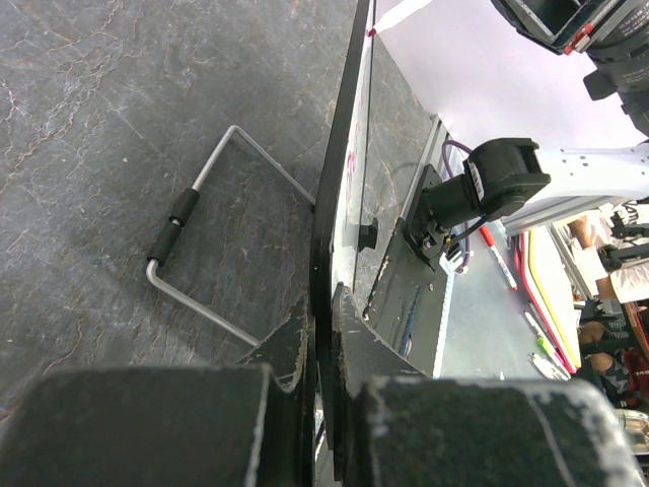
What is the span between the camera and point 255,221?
0.30m

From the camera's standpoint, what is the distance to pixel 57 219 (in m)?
0.20

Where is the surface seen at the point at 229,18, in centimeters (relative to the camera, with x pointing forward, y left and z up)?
(37.0, 9.5, 21.2)

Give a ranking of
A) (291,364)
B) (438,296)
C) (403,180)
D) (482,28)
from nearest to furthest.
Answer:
(291,364) < (438,296) < (403,180) < (482,28)

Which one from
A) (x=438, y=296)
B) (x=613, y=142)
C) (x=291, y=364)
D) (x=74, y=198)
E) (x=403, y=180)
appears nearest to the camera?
(x=291, y=364)

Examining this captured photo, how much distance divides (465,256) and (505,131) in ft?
1.10

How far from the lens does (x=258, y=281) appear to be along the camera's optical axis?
0.28 metres

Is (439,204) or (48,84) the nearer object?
(48,84)

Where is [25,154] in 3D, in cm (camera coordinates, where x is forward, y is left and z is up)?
(19.8, 15.4, 4.5)

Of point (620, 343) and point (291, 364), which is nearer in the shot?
point (291, 364)

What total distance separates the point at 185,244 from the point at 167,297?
3.7 cm

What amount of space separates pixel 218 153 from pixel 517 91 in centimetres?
63.7

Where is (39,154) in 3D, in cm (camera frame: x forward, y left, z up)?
(20.3, 15.1, 4.6)

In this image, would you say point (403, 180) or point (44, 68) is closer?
point (44, 68)

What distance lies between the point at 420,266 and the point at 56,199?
38.3 cm

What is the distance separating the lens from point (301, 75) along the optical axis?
43.6 centimetres

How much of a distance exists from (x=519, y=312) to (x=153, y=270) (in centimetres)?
70.2

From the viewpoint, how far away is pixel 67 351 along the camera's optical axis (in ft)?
0.60

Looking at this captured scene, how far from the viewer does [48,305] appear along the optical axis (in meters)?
0.18

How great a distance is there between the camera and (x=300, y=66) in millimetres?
441

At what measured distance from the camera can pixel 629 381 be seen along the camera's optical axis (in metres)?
3.59

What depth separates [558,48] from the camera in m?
0.26

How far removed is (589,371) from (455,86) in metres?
3.75
